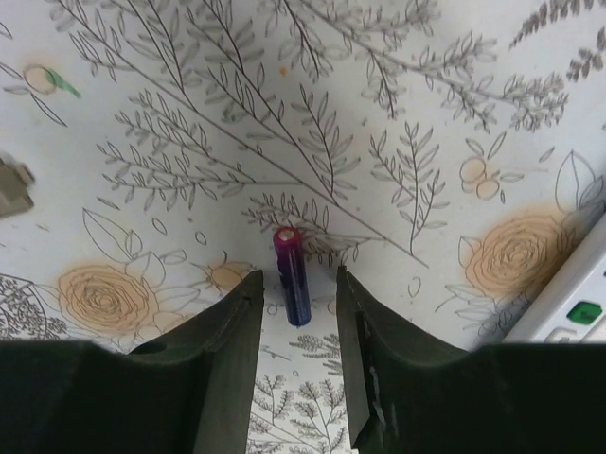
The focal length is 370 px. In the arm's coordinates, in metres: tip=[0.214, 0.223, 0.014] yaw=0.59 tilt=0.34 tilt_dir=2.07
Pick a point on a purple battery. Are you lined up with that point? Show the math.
Purple battery: pixel (287, 238)
Where the gripper would land: (299, 278)
Gap right in the image ≈ -0.004 m
Gap up in the image ≈ 0.019 m
Image right, in the arm's axes = (cos(yaw), sin(yaw)) = (cos(0.59), sin(0.59)) = (0.831, 0.556)
Image up, in the arm's axes = (-sin(yaw), cos(yaw)) = (-0.556, 0.831)
Move = gap right × image right + gap up × image up = -0.004 × (0.831, 0.556) + 0.019 × (-0.556, 0.831) = (-0.014, 0.014) m
Goal = tip + move = (0.214, 0.223) + (-0.014, 0.014) = (0.200, 0.237) m
Length of the move = √((-0.014)² + 0.014²) = 0.01980 m
Lined up (within 0.02 m)? 0.01980 < 0.02, so yes
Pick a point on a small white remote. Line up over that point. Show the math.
Small white remote: pixel (566, 312)
Where the gripper would land: (299, 278)
Gap right in the image ≈ 0.101 m
Gap up in the image ≈ -0.007 m
Image right, in the arm's axes = (cos(yaw), sin(yaw)) = (cos(0.59), sin(0.59)) = (0.831, 0.556)
Image up, in the arm's axes = (-sin(yaw), cos(yaw)) = (-0.556, 0.831)
Move = gap right × image right + gap up × image up = 0.101 × (0.831, 0.556) + (-0.007) × (-0.556, 0.831) = (0.088, 0.050) m
Goal = tip + move = (0.214, 0.223) + (0.088, 0.050) = (0.302, 0.273) m
Length of the move = √(0.088² + 0.050²) = 0.101 m
Lined up to begin with (within 0.02 m)? 0.101 ≥ 0.02, so no
